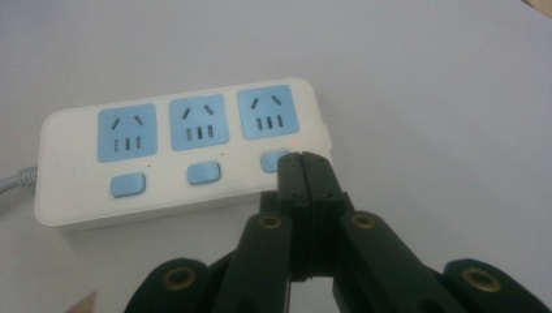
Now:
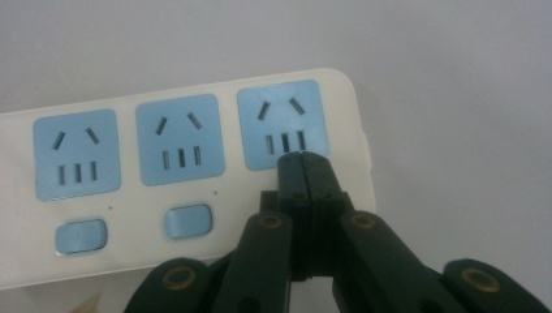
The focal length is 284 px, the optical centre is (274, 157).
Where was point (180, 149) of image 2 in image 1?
[198, 127]
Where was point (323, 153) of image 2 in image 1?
[295, 128]
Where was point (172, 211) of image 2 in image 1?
[192, 166]
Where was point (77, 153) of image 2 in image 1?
[127, 131]
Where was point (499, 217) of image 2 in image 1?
[426, 181]
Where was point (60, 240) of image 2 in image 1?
[113, 188]
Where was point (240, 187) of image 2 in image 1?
[239, 150]
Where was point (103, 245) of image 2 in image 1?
[143, 191]
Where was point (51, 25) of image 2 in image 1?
[104, 59]
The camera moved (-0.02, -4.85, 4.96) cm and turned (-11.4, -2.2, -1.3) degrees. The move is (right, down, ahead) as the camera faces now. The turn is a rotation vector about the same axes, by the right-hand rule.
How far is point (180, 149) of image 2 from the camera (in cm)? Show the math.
In image 1: (198, 127)
Lens distortion: small
With the camera's turn undone = (198, 127) rotated by (11.4, 2.2, 1.3) degrees = (208, 67)
Parallax in y = 67 - 149 = -82 px
Pixels from centre = 67 - 157 = -90 px
Depth = (focal length · move down - pixels from centre · move ahead) / parallax = (284 · (-4.85) - (-90) · 4.96) / (-82) = (-1377.4 - (-446.4)) / (-82) = -931 / (-82) = 11.4 cm
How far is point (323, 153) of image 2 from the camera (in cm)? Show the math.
In image 1: (295, 128)
Lens distortion: small
With the camera's turn undone = (295, 128) rotated by (11.4, 2.2, 1.3) degrees = (308, 69)
Parallax in y = 69 - 153 = -84 px
Pixels from centre = 69 - 157 = -88 px
Depth = (focal length · move down - pixels from centre · move ahead) / parallax = (284 · (-4.85) - (-88) · 4.96) / (-84) = (-1377.4 - (-436.48)) / (-84) = -940.92 / (-84) = 11.2 cm
